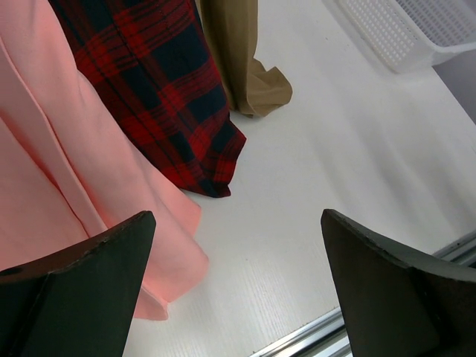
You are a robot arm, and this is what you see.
1. Is the robot's tool lined up with the plaid skirt located at column 141, row 51, allowing 40 millimetres of error? True or false?
false
2. How far to go forward till I'm level with the plaid skirt located at column 141, row 51? Reply in plain English.
Approx. 135 millimetres.
